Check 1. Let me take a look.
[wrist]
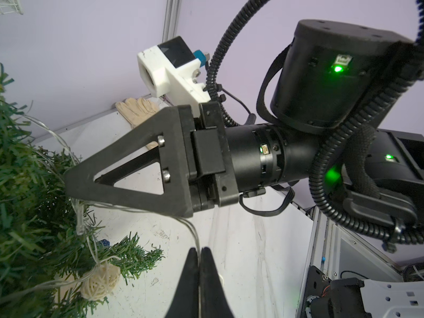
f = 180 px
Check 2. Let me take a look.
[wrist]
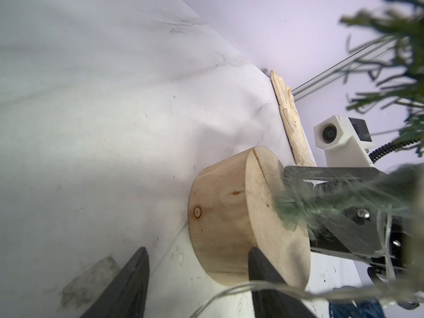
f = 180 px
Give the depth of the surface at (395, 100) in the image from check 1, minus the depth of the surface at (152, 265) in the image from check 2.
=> 3.5 cm.
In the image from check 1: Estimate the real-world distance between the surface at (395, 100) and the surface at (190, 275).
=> 14.9 cm.
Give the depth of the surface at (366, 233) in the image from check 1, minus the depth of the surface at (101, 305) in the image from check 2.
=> 8.6 cm.
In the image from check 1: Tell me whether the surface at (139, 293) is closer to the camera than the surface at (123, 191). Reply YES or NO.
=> NO.
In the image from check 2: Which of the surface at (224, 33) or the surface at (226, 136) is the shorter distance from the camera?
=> The surface at (226, 136).
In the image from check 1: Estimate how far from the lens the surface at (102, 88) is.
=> 52.7 cm.
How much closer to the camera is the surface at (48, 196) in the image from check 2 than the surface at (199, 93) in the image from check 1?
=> 8.6 cm.
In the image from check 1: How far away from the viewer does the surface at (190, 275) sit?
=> 7.3 cm.
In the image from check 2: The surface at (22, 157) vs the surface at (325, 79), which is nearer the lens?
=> The surface at (22, 157).
